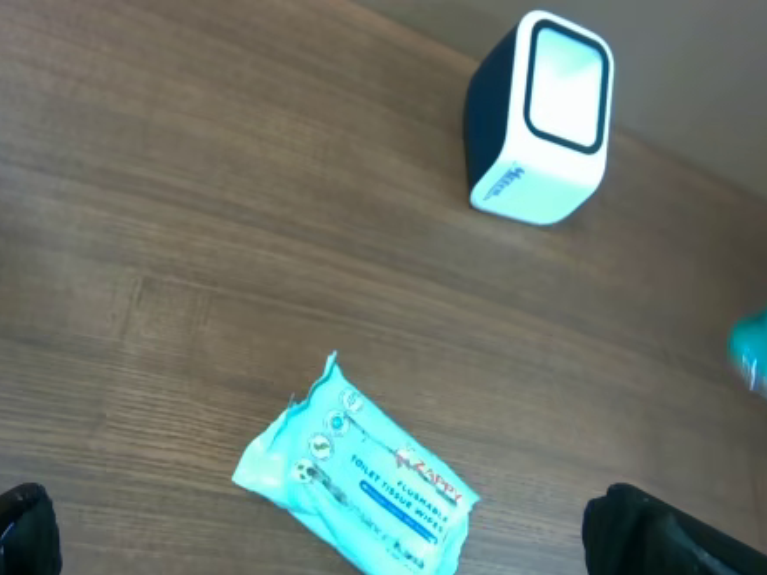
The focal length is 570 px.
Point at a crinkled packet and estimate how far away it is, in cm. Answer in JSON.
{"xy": [339, 467], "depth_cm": 28.0}
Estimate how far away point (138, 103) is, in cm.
34.2
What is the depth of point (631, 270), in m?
0.47
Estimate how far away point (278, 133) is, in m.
0.38
